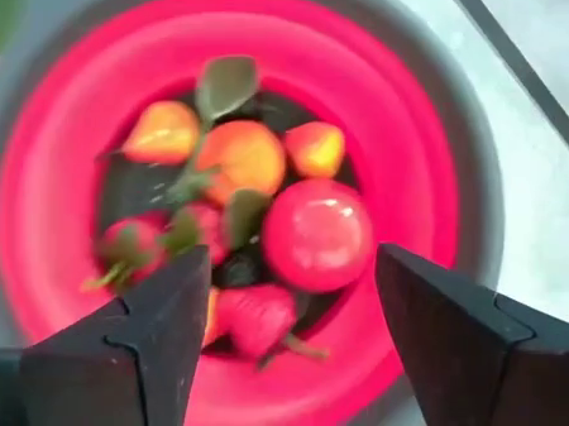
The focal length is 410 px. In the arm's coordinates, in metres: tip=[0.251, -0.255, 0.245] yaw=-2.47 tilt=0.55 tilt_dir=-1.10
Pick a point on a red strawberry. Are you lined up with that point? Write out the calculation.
Red strawberry: pixel (256, 307)
Spot straight below the gripper: (261, 268)
Error right in the image: about -0.004 m
Error up in the image: about -0.018 m
Image right, in the arm's axes = (cos(yaw), sin(yaw)) = (cos(-2.47), sin(-2.47)) = (-0.783, -0.622)
Image up, in the arm's axes = (-sin(yaw), cos(yaw)) = (0.622, -0.783)
Move = error right * image right + error up * image up = -0.004 * (-0.783, -0.622) + (-0.018) * (0.622, -0.783) = (-0.008, 0.017) m
Goal = tip + move = (0.251, -0.255) + (-0.008, 0.017) = (0.243, -0.238) m
Distance to move = sqrt((-0.008)^2 + 0.017^2) = 0.019 m
Lined up (within 0.02 m)? 0.019 < 0.02, so yes
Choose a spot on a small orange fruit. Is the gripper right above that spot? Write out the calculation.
Small orange fruit: pixel (162, 139)
Spot straight below the gripper: (261, 268)
Error right in the image: about -0.049 m
Error up in the image: about 0.059 m
Image right, in the arm's axes = (cos(yaw), sin(yaw)) = (cos(-2.47), sin(-2.47)) = (-0.783, -0.622)
Image up, in the arm's axes = (-sin(yaw), cos(yaw)) = (0.622, -0.783)
Move = error right * image right + error up * image up = -0.049 * (-0.783, -0.622) + 0.059 * (0.622, -0.783) = (0.075, -0.016) m
Goal = tip + move = (0.251, -0.255) + (0.075, -0.016) = (0.326, -0.271) m
Distance to move = sqrt(0.075^2 + (-0.016)^2) = 0.077 m
Lined up (within 0.02 m)? 0.077 >= 0.02, so no
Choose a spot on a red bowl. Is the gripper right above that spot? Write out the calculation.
Red bowl: pixel (329, 66)
Spot straight below the gripper: (261, 268)
Error right in the image: about 0.028 m
Error up in the image: about 0.095 m
Image right, in the arm's axes = (cos(yaw), sin(yaw)) = (cos(-2.47), sin(-2.47)) = (-0.783, -0.622)
Image up, in the arm's axes = (-sin(yaw), cos(yaw)) = (0.622, -0.783)
Move = error right * image right + error up * image up = 0.028 * (-0.783, -0.622) + 0.095 * (0.622, -0.783) = (0.037, -0.092) m
Goal = tip + move = (0.251, -0.255) + (0.037, -0.092) = (0.288, -0.347) m
Distance to move = sqrt(0.037^2 + (-0.092)^2) = 0.099 m
Lined up (within 0.02 m)? 0.099 >= 0.02, so no
